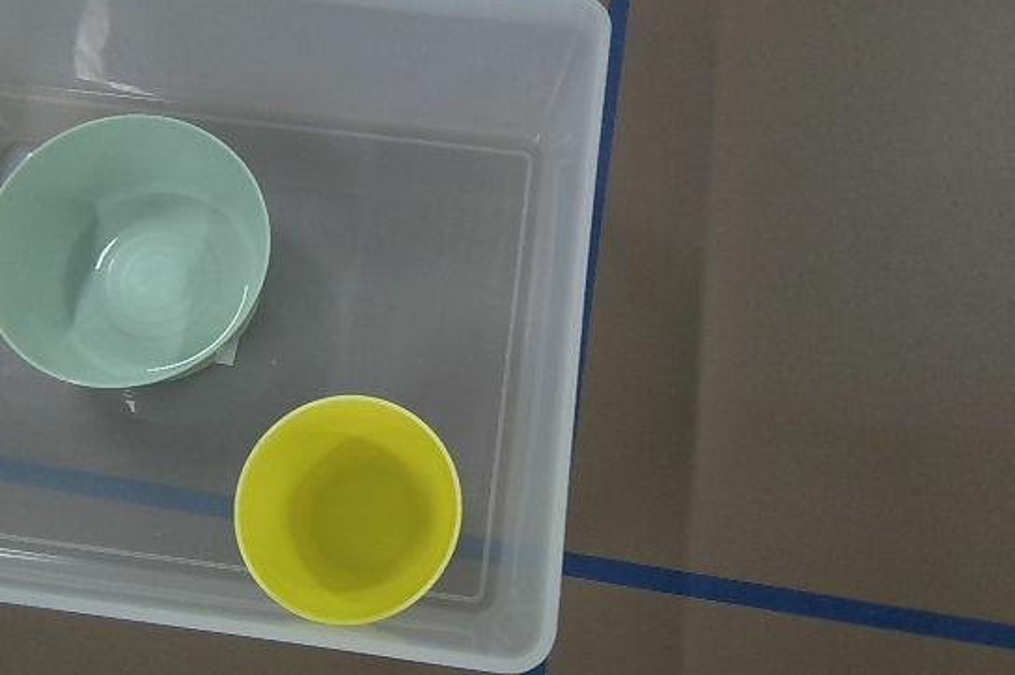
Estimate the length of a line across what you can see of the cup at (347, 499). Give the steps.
True size ≈ 7.7 cm
Opposite edges: (347, 396), (347, 625)
Size in pixels = 625 − 396 = 229 px
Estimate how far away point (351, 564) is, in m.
0.363
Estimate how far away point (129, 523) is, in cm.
37.3
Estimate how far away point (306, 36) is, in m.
0.361
